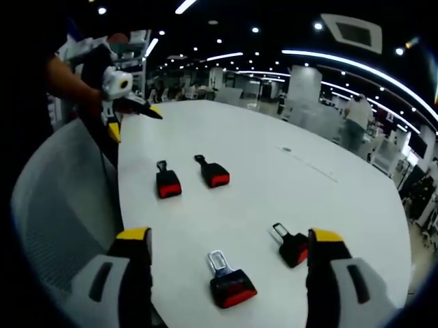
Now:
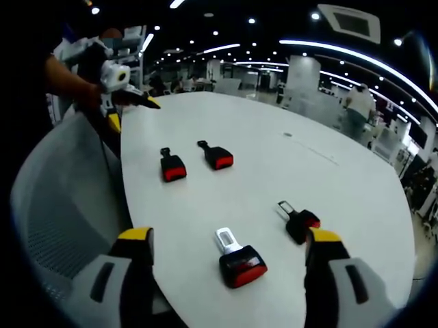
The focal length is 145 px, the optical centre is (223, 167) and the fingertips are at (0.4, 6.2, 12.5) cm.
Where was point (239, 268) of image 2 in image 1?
[229, 290]
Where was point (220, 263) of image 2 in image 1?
[211, 285]
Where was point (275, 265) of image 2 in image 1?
[266, 287]
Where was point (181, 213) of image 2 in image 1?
[174, 232]
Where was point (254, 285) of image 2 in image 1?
[244, 307]
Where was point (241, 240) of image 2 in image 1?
[233, 264]
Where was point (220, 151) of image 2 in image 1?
[217, 168]
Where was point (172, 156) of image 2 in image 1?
[168, 171]
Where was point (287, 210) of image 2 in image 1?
[281, 233]
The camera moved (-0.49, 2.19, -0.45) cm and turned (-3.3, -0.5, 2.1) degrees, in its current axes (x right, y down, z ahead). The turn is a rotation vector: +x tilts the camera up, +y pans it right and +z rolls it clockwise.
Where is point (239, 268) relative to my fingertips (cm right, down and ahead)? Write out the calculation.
In image 1: (229, 290)
Lens distortion: too large to triangulate
Depth by eye ≈ 13.6 cm
Right of the camera ≈ 1.7 cm
Down from the camera ≈ 11.6 cm
Offset = (right, down, depth) - fingertips = (1.7, 11.6, 13.6) - (0.4, 6.2, 12.5) = (1.3, 5.4, 1.1) cm
Between the fingers? no
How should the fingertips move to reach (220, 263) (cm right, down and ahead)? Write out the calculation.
In image 1: (211, 285)
Lens distortion: too large to triangulate
Depth by eye ≈ 14.9 cm
Right of the camera ≈ -0.4 cm
Down from the camera ≈ 11.8 cm
Offset = (right, down, depth) - fingertips = (-0.4, 11.8, 14.9) - (0.4, 6.2, 12.5) = (-0.8, 5.6, 2.4) cm
Between the fingers? no
